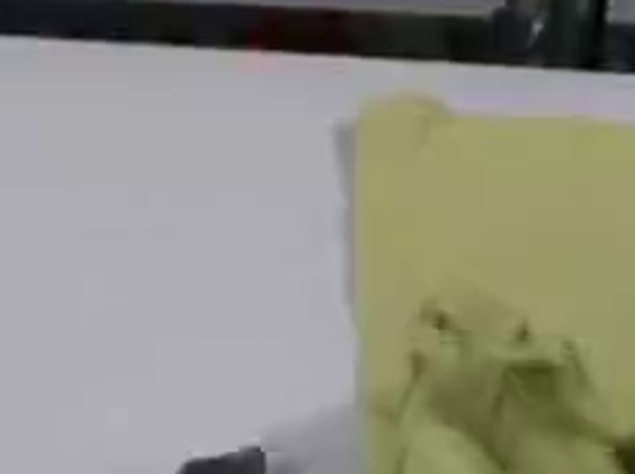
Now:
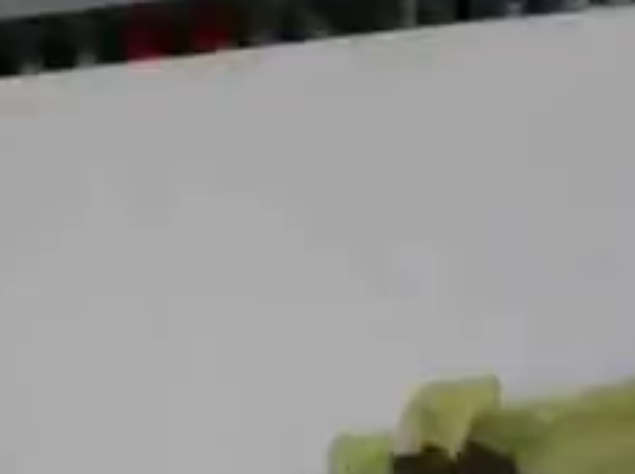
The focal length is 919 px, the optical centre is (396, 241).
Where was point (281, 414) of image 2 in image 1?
[258, 449]
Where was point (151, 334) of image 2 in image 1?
[147, 328]
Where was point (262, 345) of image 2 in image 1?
[261, 365]
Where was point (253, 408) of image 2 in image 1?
[229, 435]
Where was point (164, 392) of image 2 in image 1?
[139, 395]
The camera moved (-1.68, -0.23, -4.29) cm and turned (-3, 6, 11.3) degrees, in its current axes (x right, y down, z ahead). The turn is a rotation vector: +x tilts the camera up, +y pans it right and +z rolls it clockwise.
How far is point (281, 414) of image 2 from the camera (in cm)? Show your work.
Match in image 1: (258, 449)
Lens distortion: small
Without the rotation = (258, 449) rotated by (3, -6, -11.3) degrees = (200, 435)
Parallax in x = 200 - 281 = -81 px
Pixels from centre = 200 - 396 = -196 px
Depth = (focal length * move right - pixels from centre * move ahead) / parallax = (919 * (-1.68) - (-196) * (-4.29)) / (-81) = (-1543.92 - 840.84) / (-81) = -2384.76 / (-81) = 29.4 cm
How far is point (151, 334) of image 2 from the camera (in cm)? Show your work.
Match in image 1: (147, 328)
Lens distortion: small
Without the rotation = (147, 328) rotated by (3, -6, -11.3) degrees = (61, 340)
Parallax in x = 61 - 151 = -90 px
Pixels from centre = 61 - 396 = -335 px
Depth = (focal length * move right - pixels from centre * move ahead) / parallax = (919 * (-1.68) - (-335) * (-4.29)) / (-90) = (-1543.92 - 1437.15) / (-90) = -2981.07 / (-90) = 33.1 cm
